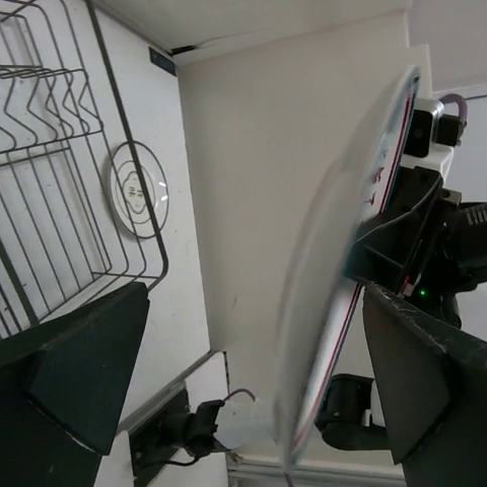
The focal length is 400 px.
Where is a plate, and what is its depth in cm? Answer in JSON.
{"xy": [131, 205], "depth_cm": 72.8}
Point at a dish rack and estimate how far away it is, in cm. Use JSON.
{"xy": [39, 246], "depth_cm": 53.1}
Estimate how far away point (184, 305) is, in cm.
88.2
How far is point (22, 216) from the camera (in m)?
0.510
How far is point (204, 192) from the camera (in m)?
1.020
